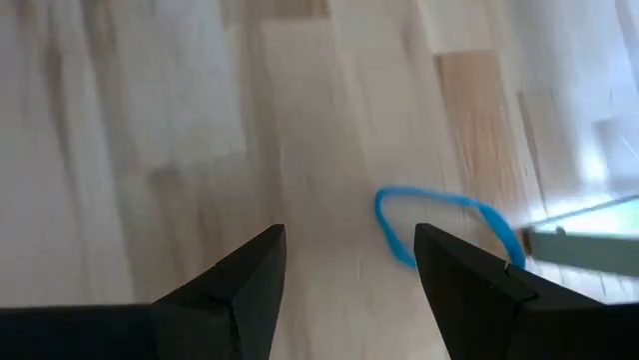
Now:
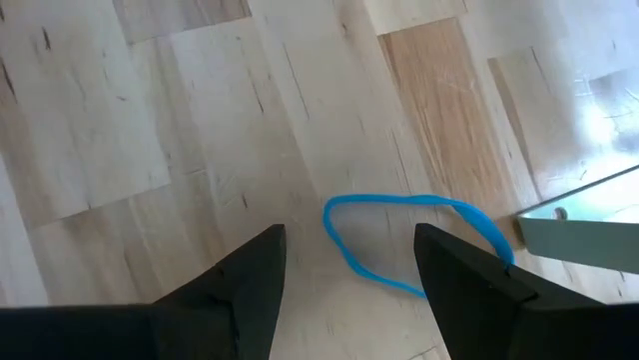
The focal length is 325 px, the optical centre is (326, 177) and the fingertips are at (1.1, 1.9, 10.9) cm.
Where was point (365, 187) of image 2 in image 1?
[411, 183]
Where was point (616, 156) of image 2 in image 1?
[607, 187]
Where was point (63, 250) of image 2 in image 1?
[143, 201]
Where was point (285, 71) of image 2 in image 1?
[353, 71]
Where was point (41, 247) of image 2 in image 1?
[124, 196]
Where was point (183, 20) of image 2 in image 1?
[273, 11]
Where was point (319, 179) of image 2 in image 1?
[373, 170]
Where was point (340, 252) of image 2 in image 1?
[385, 237]
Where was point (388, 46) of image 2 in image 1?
[440, 66]
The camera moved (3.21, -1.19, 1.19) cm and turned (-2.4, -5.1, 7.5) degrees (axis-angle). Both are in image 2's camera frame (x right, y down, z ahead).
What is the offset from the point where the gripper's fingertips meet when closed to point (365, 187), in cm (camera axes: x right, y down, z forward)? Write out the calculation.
Match in image 1: (411, 183)
Lens distortion: small
With the camera's turn undone = (411, 183) rotated by (2.4, 5.1, -7.5) degrees = (442, 156)
Disparity in x = 442 - 365 = 77 px
Pixels from centre = 442 - 326 = 116 px
Depth = (focal length * move right - pixels from centre * move ahead) / disparity = (325 * 3.21 - 116 * 1.19) / 77 = (1043.25 - 138.04) / 77 = 905.21 / 77 = 11.8 cm
Right of the camera = (x - centre x) * depth / focal length = (365 - 326) * 11.8 / 325 = 1.4 cm
Down from the camera = (y - centre y) * depth / focal length = (187 - 177) * 11.8 / 325 = 0.4 cm
From the fingertips = (right, down, depth) - fingertips = (1.4, 0.4, 11.8) - (1.1, 1.9, 10.9) = (0.3, -1.5, 0.9) cm
Between the fingers? maybe
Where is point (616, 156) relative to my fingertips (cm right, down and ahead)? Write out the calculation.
Match in image 1: (607, 187)
Lens distortion: small
With the camera's turn undone = (607, 187) rotated by (2.4, 5.1, -7.5) degrees = (660, 132)
Disparity in x = 660 - 616 = 44 px
Pixels from centre = 660 - 326 = 334 px
Depth = (focal length * move right - pixels from centre * move ahead) / disparity = (325 * 3.21 - 334 * 1.19) / 44 = (1043.25 - 397.46) / 44 = 645.79 / 44 = 14.7 cm
Right of the camera: about 13.3 cm
Down from the camera: about -0.9 cm
From the fingertips = (right, down, depth) - fingertips = (13.3, -0.9, 14.7) - (1.1, 1.9, 10.9) = (12.2, -2.8, 3.8) cm
Between the fingers? no
